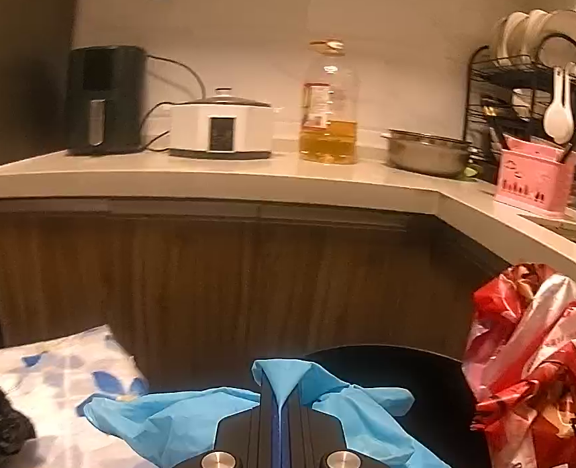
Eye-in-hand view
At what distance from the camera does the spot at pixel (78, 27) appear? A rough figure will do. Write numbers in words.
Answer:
One hundred thirteen centimetres.
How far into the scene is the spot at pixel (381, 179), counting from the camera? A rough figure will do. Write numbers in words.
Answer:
Eighty-three centimetres.
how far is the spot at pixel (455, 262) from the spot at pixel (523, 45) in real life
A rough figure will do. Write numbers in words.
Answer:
Seventy centimetres.
